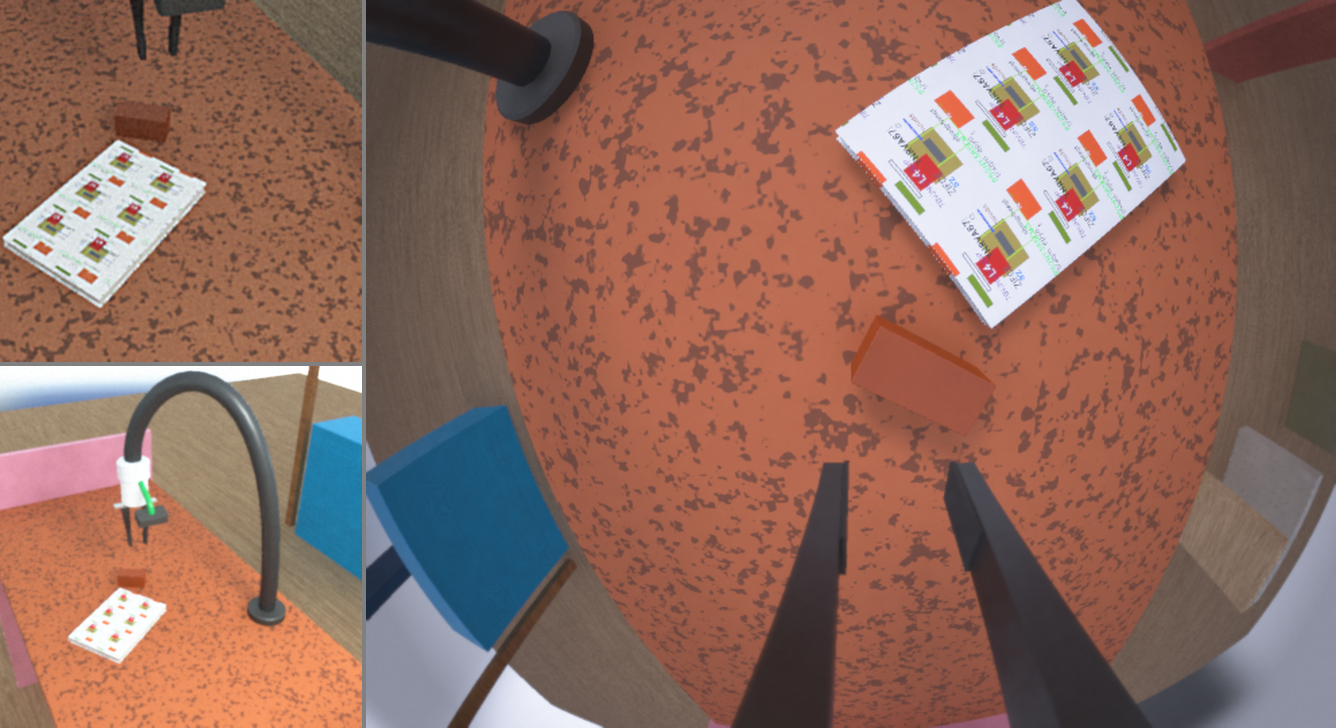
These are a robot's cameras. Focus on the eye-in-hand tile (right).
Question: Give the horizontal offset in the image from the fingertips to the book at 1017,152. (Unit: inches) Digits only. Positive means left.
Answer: -2.9

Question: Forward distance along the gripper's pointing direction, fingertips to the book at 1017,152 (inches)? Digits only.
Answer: 4.0

